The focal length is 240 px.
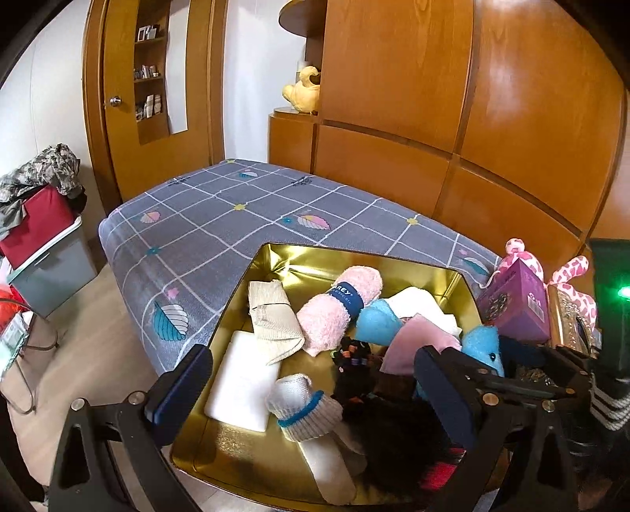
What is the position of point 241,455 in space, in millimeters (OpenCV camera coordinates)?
(-64, 160, 163)

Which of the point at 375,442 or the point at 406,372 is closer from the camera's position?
the point at 375,442

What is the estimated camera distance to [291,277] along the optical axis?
336mm

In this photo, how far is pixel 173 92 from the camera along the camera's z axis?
145.7 centimetres

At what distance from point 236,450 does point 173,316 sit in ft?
0.61

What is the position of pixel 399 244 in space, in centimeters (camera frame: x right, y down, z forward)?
(15.7, -5.5, 42.0)

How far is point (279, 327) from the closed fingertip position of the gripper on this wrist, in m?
0.09

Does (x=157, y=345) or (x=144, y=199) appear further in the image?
(x=144, y=199)

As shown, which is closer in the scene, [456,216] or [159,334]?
[159,334]

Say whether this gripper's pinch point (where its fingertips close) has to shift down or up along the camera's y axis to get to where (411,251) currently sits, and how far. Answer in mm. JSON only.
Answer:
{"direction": "up", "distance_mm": 77}

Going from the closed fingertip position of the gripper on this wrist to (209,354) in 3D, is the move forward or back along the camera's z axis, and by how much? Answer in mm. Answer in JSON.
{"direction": "back", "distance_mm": 29}

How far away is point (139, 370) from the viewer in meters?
0.71

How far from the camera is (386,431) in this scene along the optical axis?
0.492 feet

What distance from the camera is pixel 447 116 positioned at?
386 millimetres

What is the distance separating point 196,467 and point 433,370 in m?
0.21

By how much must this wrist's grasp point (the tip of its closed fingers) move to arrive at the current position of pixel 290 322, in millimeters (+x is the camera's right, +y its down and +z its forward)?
(-21, 10, 96)

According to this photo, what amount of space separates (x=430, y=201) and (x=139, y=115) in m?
2.61

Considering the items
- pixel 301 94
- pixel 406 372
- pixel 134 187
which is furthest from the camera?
pixel 134 187

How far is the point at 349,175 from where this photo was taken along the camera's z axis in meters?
0.63

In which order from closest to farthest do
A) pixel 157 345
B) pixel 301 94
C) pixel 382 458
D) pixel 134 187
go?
1. pixel 382 458
2. pixel 157 345
3. pixel 301 94
4. pixel 134 187

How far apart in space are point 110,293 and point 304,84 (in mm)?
1319

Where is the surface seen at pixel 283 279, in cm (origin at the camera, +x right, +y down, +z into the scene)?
(-4.1, 0.7, 33.2)

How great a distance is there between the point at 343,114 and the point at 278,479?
0.73 meters

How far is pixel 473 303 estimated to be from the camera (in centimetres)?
25.2

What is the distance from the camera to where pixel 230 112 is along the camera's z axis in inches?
57.08

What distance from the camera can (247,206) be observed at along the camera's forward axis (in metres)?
0.50

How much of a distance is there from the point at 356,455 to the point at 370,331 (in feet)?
0.38
